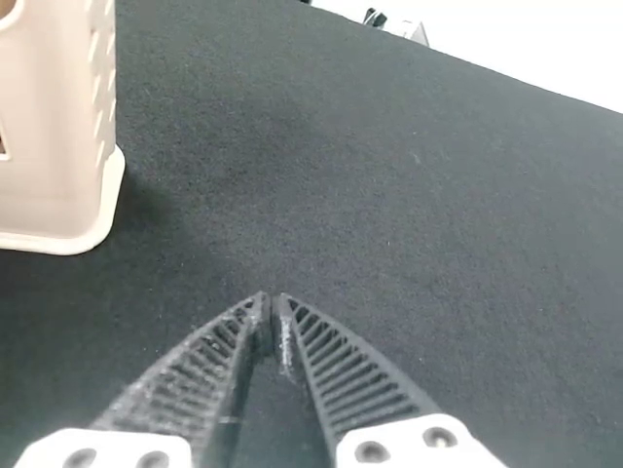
The point at 421,291 to the desk at 409,195, how far in centimetres? Number only.
Answer: 6.4
Quick one: depth of the desk at 409,195 in centimetres? Number only.
Answer: 26.6
I want to know how far the point at 421,291 is from the camera. Report lengths in centimetres. Number only.
Answer: 22.9
Depth to the point at 84,339, please. Report lengths in centimetres. Number only.
Answer: 16.9
What depth does the camera see the point at 276,274 at in centimetres? Number only.
Answer: 20.9
So how far away from us is the point at 533,178 in this picture in centimetres? Number only.
Answer: 31.1
How far is the point at 433,101 from me, looking through this camera in centimetres? Number only.
Answer: 32.8
Determine whether the point at 594,106 is positioned at a distance of less than 20 centimetres from the camera.
Answer: No
